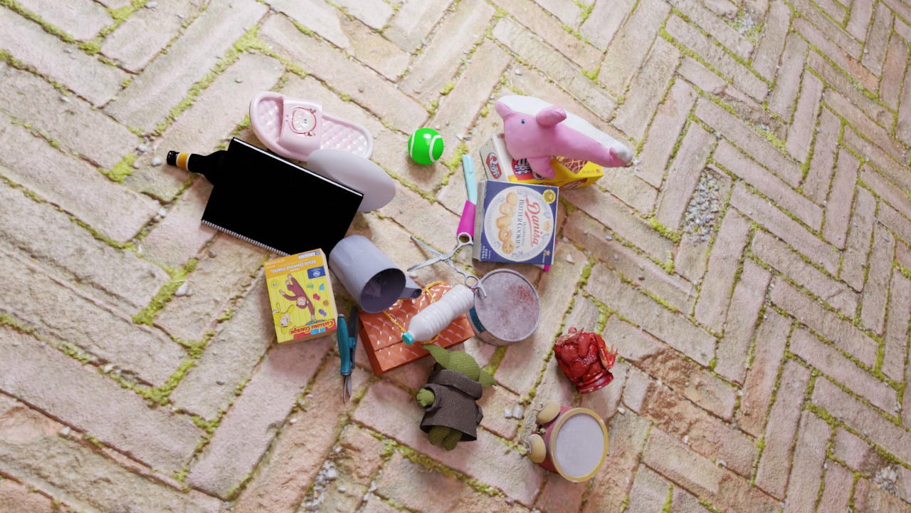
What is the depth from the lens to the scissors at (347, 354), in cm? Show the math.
Opposite edges: (350, 309), (350, 397)
Real size across the view ≈ 13.2 cm
Apparent size = 397 − 309 = 88 px
Focal length ≈ 650 px
Distance = focal length × real size / apparent size = 650 × 13.2 / 88 = 97.5 cm
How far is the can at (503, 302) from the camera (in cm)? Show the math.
Opposite edges: (503, 268), (503, 346)
Real size across the view ≈ 13.6 cm
Apparent size = 346 − 268 = 78 px
Distance = focal length × real size / apparent size = 650 × 13.6 / 78 = 113.3 cm
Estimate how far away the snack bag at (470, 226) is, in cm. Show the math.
Opposite edges: (459, 223), (551, 266)
Real size across the view ≈ 18.8 cm
Apparent size = √((551 − 459)² + (266 − 223)²) = 102 px
Distance = focal length × real size / apparent size = 650 × 18.8 / 102 = 119.8 cm
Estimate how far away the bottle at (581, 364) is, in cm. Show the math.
Opposite edges: (569, 329), (608, 383)
Real size across the view ≈ 11.8 cm
Apparent size = √((608 − 569)² + (383 − 329)²) = 67 px
Distance = focal length × real size / apparent size = 650 × 11.8 / 67 = 114.5 cm
